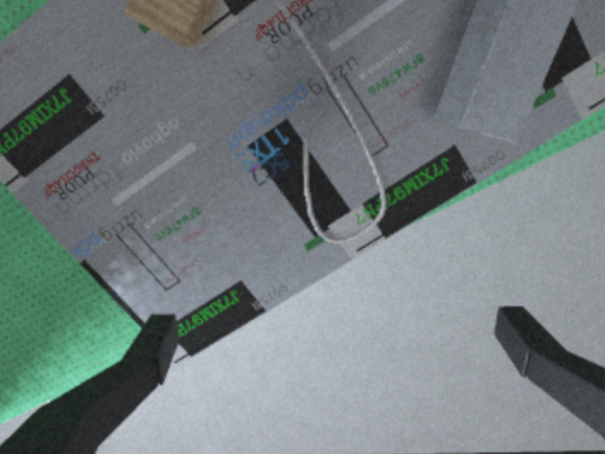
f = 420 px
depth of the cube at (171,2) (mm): 283
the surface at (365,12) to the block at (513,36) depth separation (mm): 46
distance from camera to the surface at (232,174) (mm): 378
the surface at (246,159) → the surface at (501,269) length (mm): 1074
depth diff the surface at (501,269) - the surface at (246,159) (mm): 858
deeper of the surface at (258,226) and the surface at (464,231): surface at (464,231)
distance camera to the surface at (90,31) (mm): 329
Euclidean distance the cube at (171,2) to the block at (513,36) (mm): 239
